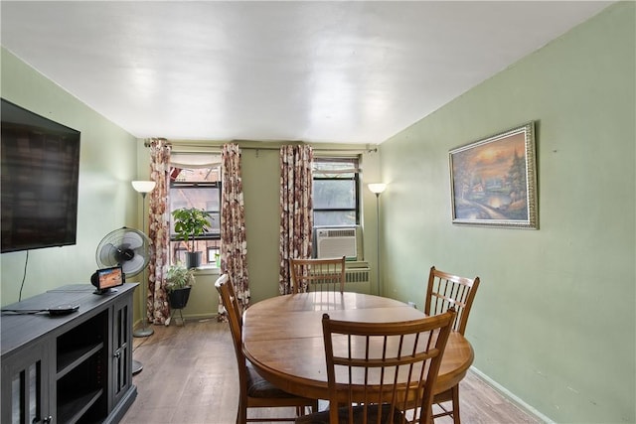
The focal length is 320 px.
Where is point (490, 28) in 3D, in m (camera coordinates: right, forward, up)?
(0.95, 1.78, 1.01)

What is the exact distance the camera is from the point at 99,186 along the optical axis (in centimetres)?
309

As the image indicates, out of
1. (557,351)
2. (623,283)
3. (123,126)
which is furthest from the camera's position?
(123,126)

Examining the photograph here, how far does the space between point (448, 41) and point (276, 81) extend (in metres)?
1.21

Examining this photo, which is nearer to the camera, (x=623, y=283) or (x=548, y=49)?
(x=623, y=283)

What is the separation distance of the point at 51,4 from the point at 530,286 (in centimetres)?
311

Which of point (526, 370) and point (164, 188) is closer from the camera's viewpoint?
point (526, 370)

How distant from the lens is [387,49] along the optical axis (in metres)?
2.00

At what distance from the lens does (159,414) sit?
2.18 metres

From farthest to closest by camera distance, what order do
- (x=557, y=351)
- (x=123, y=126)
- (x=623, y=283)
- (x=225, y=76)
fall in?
(x=123, y=126) → (x=225, y=76) → (x=557, y=351) → (x=623, y=283)

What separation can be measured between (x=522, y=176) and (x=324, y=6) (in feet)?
5.31

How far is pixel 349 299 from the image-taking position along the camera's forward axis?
237 cm

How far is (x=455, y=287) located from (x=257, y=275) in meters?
2.49

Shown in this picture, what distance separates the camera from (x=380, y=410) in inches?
43.2

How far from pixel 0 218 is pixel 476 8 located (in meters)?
2.60

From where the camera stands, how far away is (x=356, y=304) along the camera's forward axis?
2.22m

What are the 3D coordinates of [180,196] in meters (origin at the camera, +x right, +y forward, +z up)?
(-1.84, 4.34, 0.21)

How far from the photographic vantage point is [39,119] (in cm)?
188

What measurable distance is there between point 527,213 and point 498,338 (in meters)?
0.98

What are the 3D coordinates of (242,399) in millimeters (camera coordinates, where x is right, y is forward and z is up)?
(-357, 1543, -893)

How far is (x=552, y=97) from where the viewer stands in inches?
76.9

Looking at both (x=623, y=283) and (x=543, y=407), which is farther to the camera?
(x=543, y=407)

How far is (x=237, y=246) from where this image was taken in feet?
13.7
